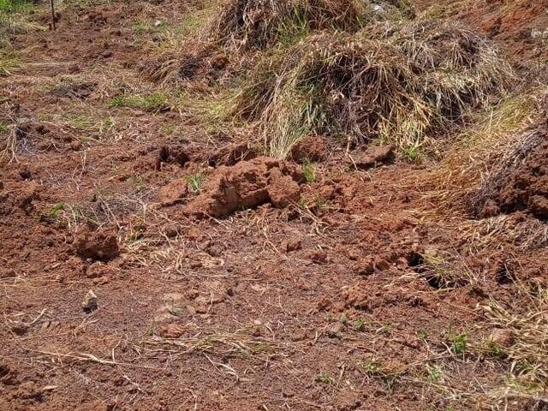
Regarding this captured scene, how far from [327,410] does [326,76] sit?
3.15 metres

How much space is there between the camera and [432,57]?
5496 mm

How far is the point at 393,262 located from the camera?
3674 mm

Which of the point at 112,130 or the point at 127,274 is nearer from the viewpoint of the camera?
the point at 127,274

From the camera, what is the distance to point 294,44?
6.00 meters

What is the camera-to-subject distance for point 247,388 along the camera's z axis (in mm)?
2879

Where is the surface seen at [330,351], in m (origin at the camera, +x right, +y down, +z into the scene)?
(0.24, 0.63, 3.07)

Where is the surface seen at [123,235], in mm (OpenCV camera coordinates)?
(-844, 166, 3994)

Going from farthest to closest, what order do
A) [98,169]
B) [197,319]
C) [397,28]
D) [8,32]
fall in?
[8,32]
[397,28]
[98,169]
[197,319]

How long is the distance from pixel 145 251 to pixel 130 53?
4052 mm

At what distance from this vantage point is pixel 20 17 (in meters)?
8.93

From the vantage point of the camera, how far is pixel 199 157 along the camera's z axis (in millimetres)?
4926

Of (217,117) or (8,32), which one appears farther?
(8,32)

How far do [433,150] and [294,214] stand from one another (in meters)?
1.27

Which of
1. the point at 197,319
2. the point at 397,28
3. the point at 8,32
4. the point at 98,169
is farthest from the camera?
the point at 8,32

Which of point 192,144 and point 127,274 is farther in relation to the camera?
point 192,144

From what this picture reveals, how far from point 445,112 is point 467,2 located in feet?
9.51

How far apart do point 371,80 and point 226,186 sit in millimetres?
1675

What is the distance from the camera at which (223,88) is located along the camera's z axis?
628cm

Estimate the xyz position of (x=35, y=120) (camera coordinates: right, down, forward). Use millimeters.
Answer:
(-1877, -671, 5594)

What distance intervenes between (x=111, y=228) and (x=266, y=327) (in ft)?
4.23

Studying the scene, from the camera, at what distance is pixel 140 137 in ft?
17.6

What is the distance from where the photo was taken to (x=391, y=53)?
5461 millimetres
